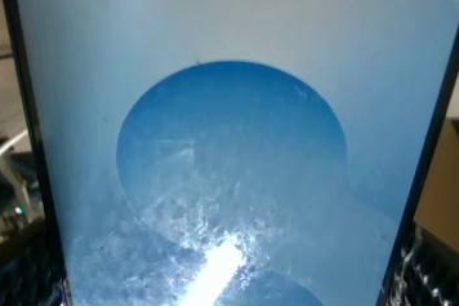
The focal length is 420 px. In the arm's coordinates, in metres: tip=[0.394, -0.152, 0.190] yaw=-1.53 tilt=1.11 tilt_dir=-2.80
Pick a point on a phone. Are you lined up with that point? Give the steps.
Phone: at (243, 8)
Where the gripper would land if lowered straight down: (228, 245)
Offset right in the picture ≈ 0.024 m
Offset up in the picture ≈ 0.034 m
Picture right, in the arm's axes = (cos(yaw), sin(yaw)) = (cos(-1.53), sin(-1.53)) = (0.041, -0.999)
Picture up, in the arm's axes = (-sin(yaw), cos(yaw)) = (0.999, 0.041)
Move = offset right × picture right + offset up × picture up = 0.024 × (0.041, -0.999) + 0.034 × (0.999, 0.041) = (0.035, -0.023) m
Target = tip + move = (0.394, -0.152) + (0.035, -0.023) = (0.429, -0.175) m
Distance to move = √(0.035² + (-0.023)²) = 0.042 m
Lined up (within 0.02 m)? 0.042 ≥ 0.02, so no
